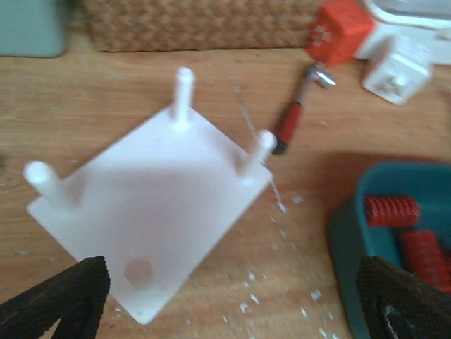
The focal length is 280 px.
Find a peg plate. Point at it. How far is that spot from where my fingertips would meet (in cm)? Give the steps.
Where the fingertips would meet: pixel (232, 269), depth: about 9.5 cm
Peg plate: pixel (151, 219), depth: about 21.1 cm
Ahead = object depth - fingertip depth = 21.1 - 9.5 = 11.6 cm
Right of the fingertips: about -6.1 cm
Down from the fingertips: about 0.2 cm
Straight-line distance = sqrt(ahead^2 + right^2 + down^2) = sqrt(11.6^2 + (-6.1)^2 + 0.2^2) = 13.1 cm
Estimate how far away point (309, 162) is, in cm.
29.1
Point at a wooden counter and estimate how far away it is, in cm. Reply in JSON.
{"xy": [84, 85], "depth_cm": 27.4}
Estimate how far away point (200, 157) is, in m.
0.25
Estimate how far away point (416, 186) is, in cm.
25.4
